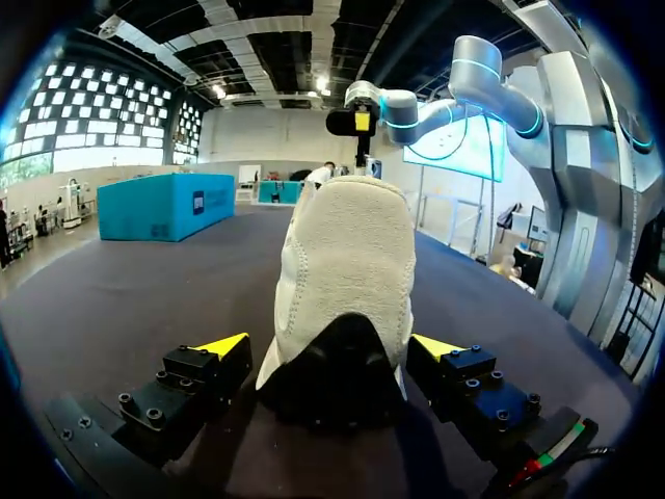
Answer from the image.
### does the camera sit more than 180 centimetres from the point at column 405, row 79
yes

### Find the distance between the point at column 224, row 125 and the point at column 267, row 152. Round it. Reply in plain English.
Straight-line distance, the point at column 224, row 125 to the point at column 267, row 152: 187 centimetres.

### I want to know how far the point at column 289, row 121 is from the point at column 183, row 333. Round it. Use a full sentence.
The estimated distance from the point at column 183, row 333 to the point at column 289, row 121 is 785 centimetres.

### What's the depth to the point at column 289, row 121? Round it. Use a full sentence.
The point at column 289, row 121 lies at roughly 638 centimetres from the camera.

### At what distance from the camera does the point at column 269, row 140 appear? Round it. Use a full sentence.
Along the camera's viewing axis, the point at column 269, row 140 is 645 centimetres out.

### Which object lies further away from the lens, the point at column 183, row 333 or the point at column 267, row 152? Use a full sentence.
Of the point at column 183, row 333 and the point at column 267, row 152, the more remote from the camera is the point at column 267, row 152.

